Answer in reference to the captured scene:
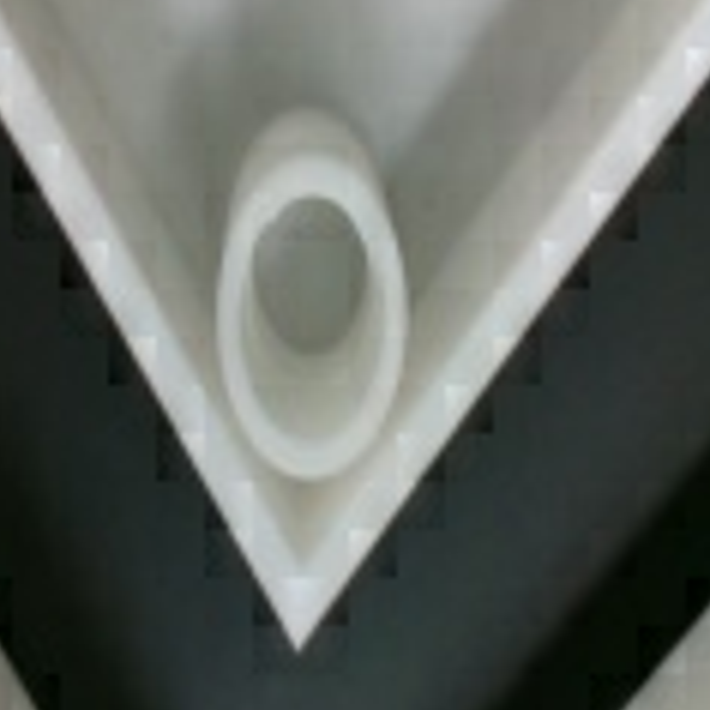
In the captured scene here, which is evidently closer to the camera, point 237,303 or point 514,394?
point 237,303

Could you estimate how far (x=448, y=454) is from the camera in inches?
7.59

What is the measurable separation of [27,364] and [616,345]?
11.6 cm

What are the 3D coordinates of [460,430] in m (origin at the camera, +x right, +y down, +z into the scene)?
(0.021, 0.008, 0.192)

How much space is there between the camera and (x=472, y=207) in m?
0.176

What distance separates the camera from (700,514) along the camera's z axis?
0.654ft

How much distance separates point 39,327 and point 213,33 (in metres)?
0.049

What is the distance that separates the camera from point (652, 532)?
0.653 feet

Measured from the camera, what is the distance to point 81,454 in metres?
0.187

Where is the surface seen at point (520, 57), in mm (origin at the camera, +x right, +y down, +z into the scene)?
(30, -30, 171)

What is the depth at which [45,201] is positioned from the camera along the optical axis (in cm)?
17.7

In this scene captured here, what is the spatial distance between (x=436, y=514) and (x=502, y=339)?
48 mm

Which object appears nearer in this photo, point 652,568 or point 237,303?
point 237,303

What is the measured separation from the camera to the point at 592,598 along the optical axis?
0.660ft

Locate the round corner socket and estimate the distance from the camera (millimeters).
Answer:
(309, 285), 177 millimeters

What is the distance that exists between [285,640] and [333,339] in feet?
0.140

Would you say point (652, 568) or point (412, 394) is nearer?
point (412, 394)

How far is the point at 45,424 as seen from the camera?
18.5 cm
